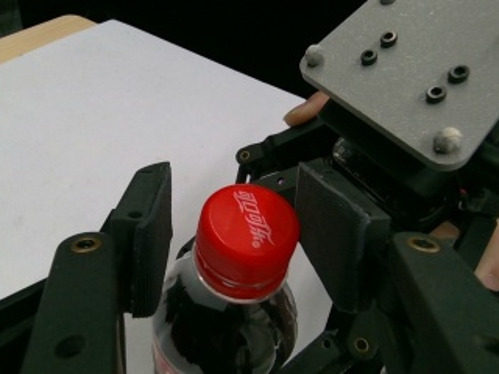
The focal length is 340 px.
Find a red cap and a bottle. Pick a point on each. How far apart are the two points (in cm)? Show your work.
Red cap: at (248, 229), depth ≈ 10.2 cm
Bottle: at (225, 326), depth ≈ 12.0 cm
Gap across the image ≈ 3.7 cm
Depth gap = 12.0 − 10.2 = 1.8 cm
Total distance = √(gap across the image² + depth gap²) = √(3.7² + 1.8²) = 4.1 cm
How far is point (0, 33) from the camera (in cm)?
141.0
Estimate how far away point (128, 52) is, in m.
0.521
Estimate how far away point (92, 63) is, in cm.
48.7
